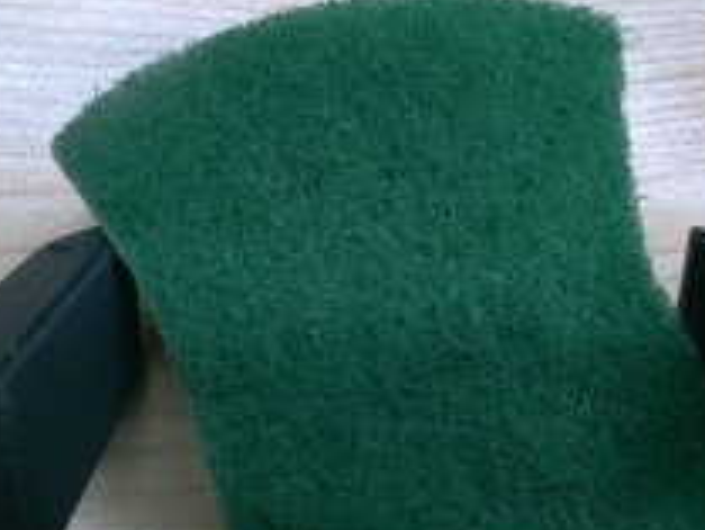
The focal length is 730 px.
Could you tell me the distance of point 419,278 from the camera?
3.18 inches

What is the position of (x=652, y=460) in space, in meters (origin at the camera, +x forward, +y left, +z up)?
(0.082, -0.033, -0.021)

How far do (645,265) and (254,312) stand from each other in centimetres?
4.6

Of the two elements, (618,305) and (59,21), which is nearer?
(618,305)

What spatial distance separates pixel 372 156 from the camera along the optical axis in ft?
0.27

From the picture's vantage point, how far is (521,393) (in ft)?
0.27

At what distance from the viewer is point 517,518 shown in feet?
0.26

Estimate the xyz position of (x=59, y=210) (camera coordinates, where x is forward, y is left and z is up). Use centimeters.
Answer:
(11.0, 4.5, 0.8)

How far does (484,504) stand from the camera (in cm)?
7.9

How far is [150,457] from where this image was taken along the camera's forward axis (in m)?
0.11

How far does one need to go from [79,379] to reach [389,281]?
0.113 feet

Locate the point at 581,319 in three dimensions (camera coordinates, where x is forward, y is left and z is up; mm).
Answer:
(82, -25, -6)

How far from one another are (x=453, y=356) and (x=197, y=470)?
47 millimetres

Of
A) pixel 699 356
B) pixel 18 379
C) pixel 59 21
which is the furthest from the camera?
pixel 59 21

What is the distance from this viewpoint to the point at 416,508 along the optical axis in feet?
0.26

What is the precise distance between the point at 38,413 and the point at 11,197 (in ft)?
0.17

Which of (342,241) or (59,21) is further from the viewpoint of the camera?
(59,21)

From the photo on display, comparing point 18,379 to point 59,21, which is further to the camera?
point 59,21

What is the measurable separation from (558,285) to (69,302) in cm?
5.2

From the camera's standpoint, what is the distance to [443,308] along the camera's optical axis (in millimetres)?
81

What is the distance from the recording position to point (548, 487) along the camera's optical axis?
3.13 inches

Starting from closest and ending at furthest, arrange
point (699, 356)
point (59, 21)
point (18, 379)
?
point (18, 379)
point (699, 356)
point (59, 21)
